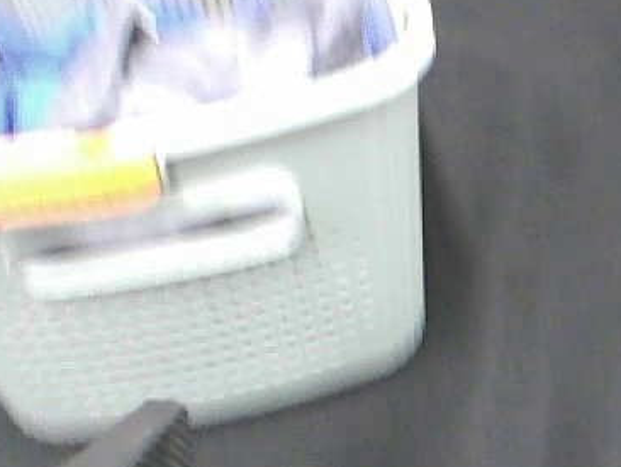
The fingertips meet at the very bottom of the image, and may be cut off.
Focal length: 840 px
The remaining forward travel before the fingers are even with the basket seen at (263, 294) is 0.249 m.
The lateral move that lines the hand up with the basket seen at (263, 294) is 0.064 m to the left.
